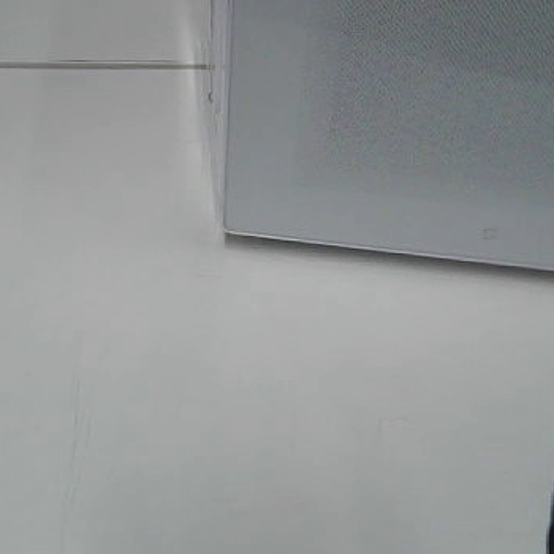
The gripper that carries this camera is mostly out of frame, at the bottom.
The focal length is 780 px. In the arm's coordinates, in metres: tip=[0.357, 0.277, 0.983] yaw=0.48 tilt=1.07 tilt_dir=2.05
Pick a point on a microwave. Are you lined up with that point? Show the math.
Microwave: at (546, 129)
Spot straight below the gripper: below the image
Gap right in the image ≈ 0.187 m
Gap up in the image ≈ 0.344 m
Image right, in the arm's axes = (cos(yaw), sin(yaw)) = (cos(0.48), sin(0.48)) = (0.887, 0.462)
Image up, in the arm's axes = (-sin(yaw), cos(yaw)) = (-0.462, 0.887)
Move = gap right × image right + gap up × image up = 0.187 × (0.887, 0.462) + 0.344 × (-0.462, 0.887) = (0.007, 0.392) m
New position = tip + move = (0.357, 0.277) + (0.007, 0.392) = (0.364, 0.669) m
Distance to move = √(0.007² + 0.392²) = 0.392 m
Lined up (within 0.02 m)? 0.392 ≥ 0.02, so no
